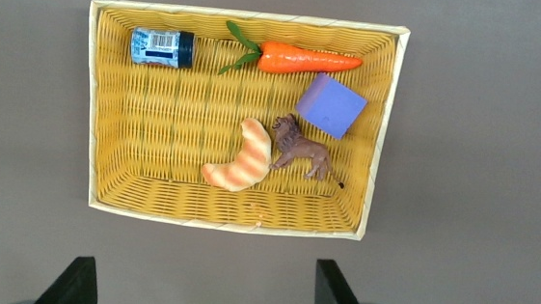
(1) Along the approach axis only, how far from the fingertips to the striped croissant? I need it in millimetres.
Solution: 359 millimeters from the fingertips.
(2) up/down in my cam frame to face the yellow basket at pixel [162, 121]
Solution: Up, in the image.
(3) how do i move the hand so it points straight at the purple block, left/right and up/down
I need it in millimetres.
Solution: Translate 134 millimeters right and 57 millimeters up.
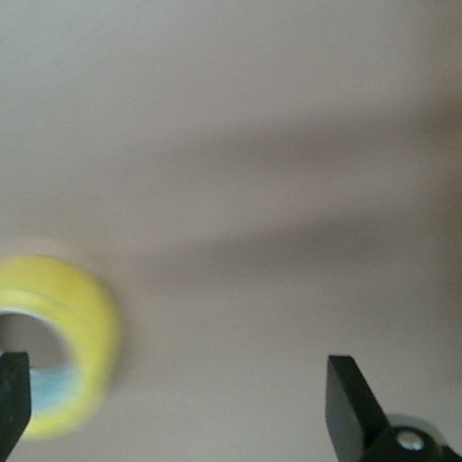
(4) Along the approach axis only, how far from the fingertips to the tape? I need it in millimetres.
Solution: 154 millimeters from the fingertips.
